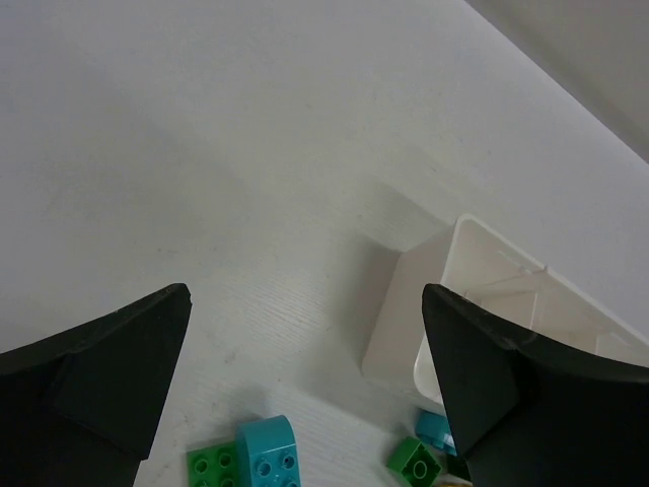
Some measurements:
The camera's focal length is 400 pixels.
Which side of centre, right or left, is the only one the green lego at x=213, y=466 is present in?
left
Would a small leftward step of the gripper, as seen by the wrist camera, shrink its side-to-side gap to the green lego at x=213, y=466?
yes
